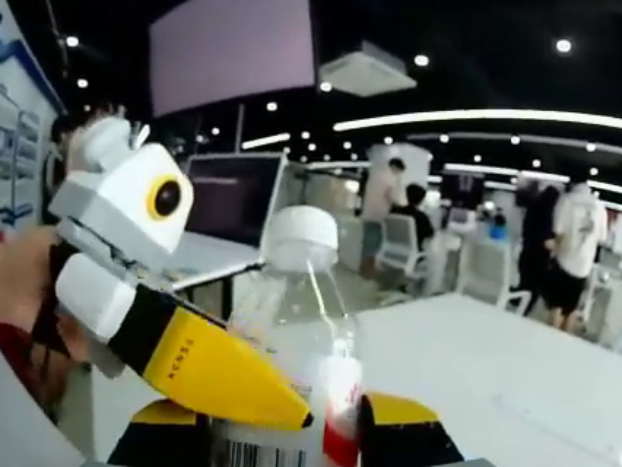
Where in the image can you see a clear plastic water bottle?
[300,311]

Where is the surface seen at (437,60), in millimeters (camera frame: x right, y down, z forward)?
(1454, -1974, 2913)

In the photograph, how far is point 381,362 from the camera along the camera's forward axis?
1.789ft

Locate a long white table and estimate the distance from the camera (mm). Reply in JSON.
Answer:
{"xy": [540, 369], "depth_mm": 507}

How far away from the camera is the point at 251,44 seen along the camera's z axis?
585 millimetres

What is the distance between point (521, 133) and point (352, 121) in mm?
2992

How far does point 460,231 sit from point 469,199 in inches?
15.17

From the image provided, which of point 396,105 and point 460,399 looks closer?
point 460,399

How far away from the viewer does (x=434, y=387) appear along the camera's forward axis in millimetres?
461

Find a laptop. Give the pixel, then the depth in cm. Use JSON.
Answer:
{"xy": [234, 202], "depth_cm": 73.1}

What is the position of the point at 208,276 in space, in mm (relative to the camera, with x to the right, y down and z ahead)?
(-190, 78, 546)

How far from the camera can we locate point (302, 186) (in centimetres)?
532.0

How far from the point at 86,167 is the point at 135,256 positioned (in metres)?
0.058

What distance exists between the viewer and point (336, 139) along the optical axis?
525.9 cm

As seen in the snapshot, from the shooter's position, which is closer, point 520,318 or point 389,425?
point 389,425

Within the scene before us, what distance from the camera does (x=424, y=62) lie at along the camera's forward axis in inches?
107.31

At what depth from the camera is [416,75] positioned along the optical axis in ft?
10.211

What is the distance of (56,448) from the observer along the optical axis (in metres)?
0.166

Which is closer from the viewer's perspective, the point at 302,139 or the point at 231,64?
the point at 231,64

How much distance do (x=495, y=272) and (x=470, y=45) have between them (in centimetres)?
226.7
